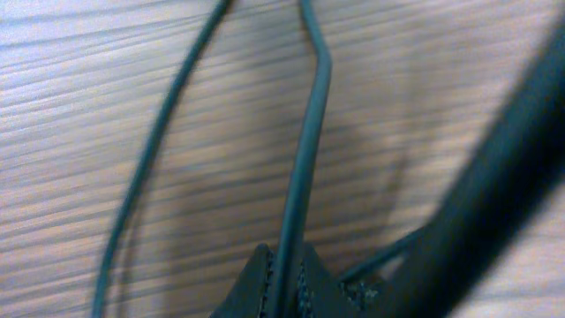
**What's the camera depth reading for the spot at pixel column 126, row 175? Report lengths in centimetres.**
about 10.7 cm

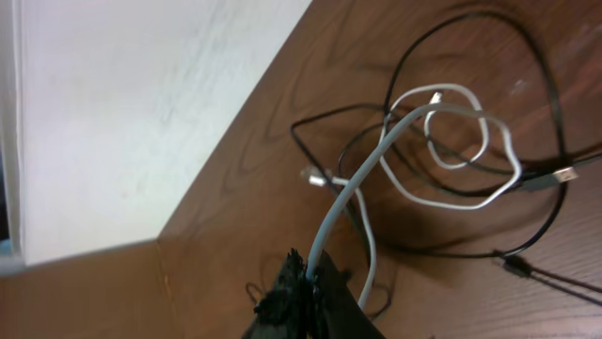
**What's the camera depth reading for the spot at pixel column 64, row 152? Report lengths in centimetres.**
about 54.1 cm

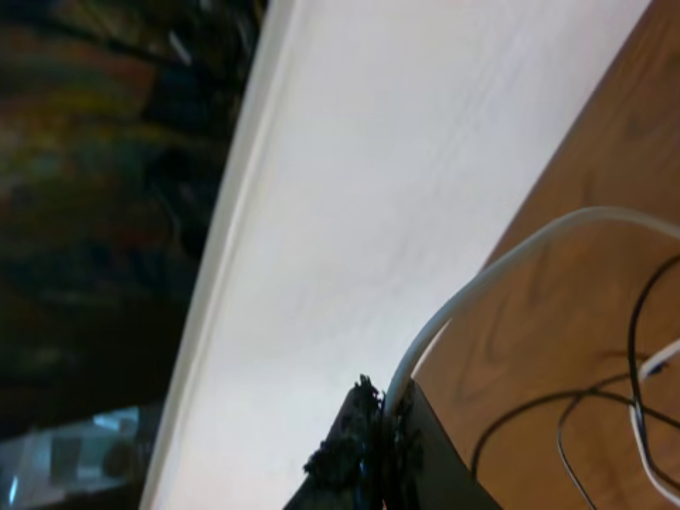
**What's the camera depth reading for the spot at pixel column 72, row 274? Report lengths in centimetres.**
about 157.1 cm

